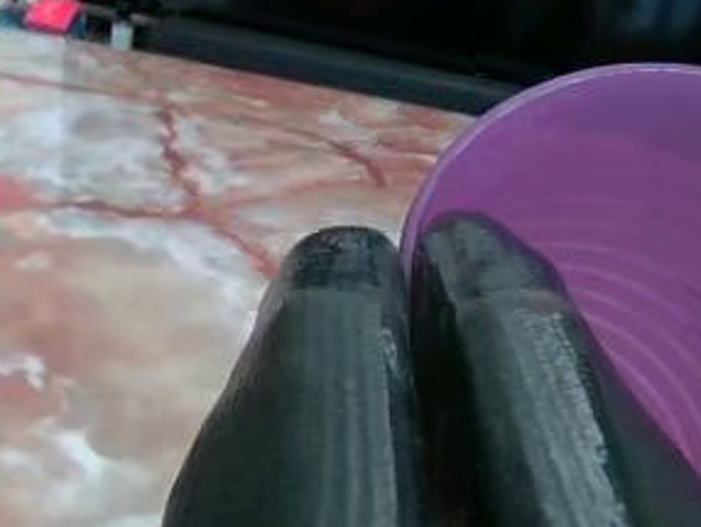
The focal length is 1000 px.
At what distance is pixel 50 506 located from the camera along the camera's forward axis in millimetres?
355

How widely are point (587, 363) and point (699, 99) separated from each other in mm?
63

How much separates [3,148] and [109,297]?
0.209 m

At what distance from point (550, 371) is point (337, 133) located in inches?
28.38

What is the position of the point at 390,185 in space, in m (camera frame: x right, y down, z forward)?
(0.028, -0.056, 0.695)

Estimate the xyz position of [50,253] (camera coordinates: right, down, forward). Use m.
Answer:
(-0.159, -0.006, 0.522)

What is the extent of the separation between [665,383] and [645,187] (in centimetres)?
3.0

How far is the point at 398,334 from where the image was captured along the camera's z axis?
0.244ft

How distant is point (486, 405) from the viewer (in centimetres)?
6.7

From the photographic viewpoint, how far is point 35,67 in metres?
0.824

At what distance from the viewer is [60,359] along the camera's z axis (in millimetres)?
435

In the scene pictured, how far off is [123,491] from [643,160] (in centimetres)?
28.6

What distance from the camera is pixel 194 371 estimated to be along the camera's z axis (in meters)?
0.445

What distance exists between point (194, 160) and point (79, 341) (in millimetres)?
251

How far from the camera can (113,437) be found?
39.5 centimetres

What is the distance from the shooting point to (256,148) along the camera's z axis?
72.0 cm

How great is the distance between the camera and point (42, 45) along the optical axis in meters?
0.889

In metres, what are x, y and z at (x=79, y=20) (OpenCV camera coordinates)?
(-0.372, -0.333, 1.330)
